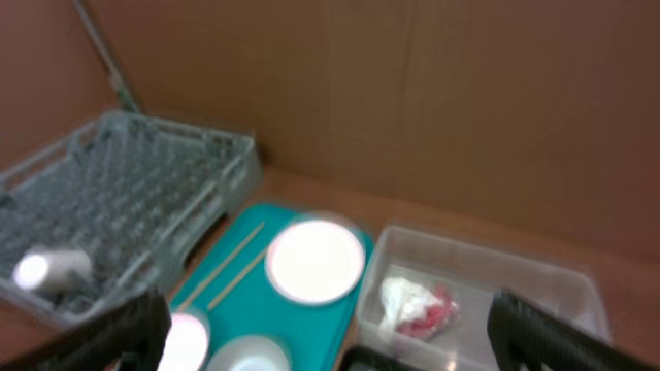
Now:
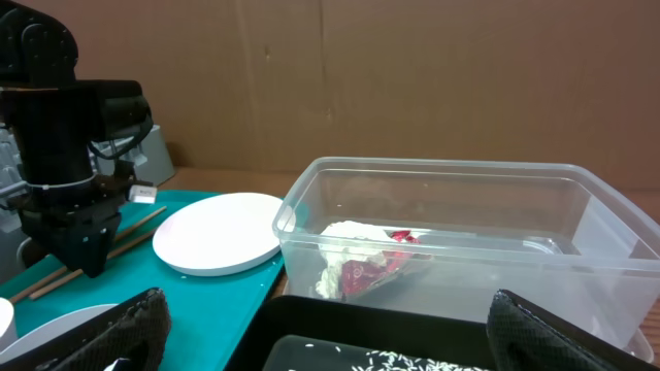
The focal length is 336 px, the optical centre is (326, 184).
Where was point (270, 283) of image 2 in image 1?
[346, 318]
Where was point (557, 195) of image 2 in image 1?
[567, 291]
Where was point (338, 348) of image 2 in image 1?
out of view
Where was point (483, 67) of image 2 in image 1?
[543, 150]
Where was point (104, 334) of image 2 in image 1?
on the gripper
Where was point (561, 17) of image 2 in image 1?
[629, 127]
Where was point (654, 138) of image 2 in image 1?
out of view
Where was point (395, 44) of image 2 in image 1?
[466, 118]
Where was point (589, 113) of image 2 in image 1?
[633, 201]
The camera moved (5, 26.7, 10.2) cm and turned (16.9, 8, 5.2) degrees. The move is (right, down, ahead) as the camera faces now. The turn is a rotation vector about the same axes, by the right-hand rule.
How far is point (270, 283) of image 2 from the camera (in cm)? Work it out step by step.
Match in image 1: (346, 318)
Lens distortion: small
Corrected for the turn = (346, 318) rotated by (-16.9, -8, -5.2) degrees = (317, 452)
Parallax in y = 452 − 283 = 169 px
Pixels from centre = 452 − 184 = 268 px
Depth = (focal length × move down − pixels from centre × move ahead) / parallax = (336 × 26.7 − 268 × 10.2) / 169 = (8971.2 − 2733.6) / 169 = 6237.6 / 169 = 36.9 cm
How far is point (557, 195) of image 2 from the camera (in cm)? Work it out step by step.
Match in image 1: (567, 291)
Lens distortion: small
Corrected for the turn = (567, 291) rotated by (-16.9, -8, -5.2) degrees = (541, 375)
Parallax in y = 375 − 195 = 180 px
Pixels from centre = 375 − 184 = 191 px
Depth = (focal length × move down − pixels from centre × move ahead) / parallax = (336 × 26.7 − 191 × 10.2) / 180 = (8971.2 − 1948.2) / 180 = 7023 / 180 = 39.0 cm
